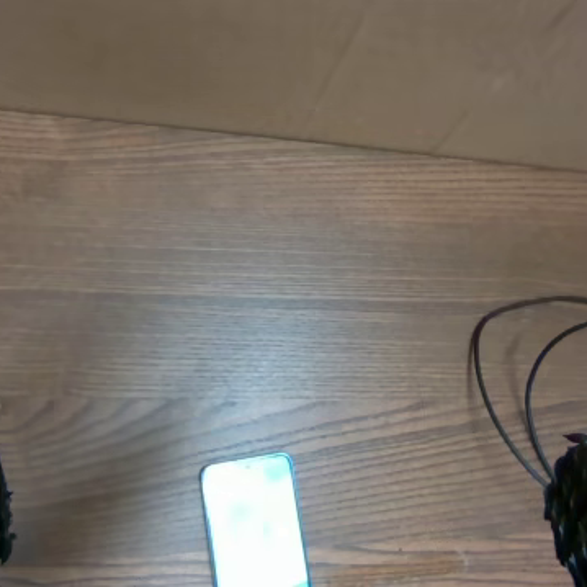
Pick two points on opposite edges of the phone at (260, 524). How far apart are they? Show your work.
Physical size ~ 7.4 cm
Opposite edges: (208, 532), (299, 519)
Size in pixels = sqrt((299 - 208)**2 + (532 - 519)**2) = 92 px
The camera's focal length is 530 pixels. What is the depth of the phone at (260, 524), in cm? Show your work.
Distance from the camera = focal length * physical size / size in pixels = 530 * 7.4 / 92 = 42.6 cm
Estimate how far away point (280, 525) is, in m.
0.430
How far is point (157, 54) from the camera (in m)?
0.417
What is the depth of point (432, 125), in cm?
51.3
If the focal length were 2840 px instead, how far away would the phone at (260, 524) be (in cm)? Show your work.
Distance from the camera = focal length * physical size / size in pixels = 2840 * 7.4 / 92 = 228.4 cm
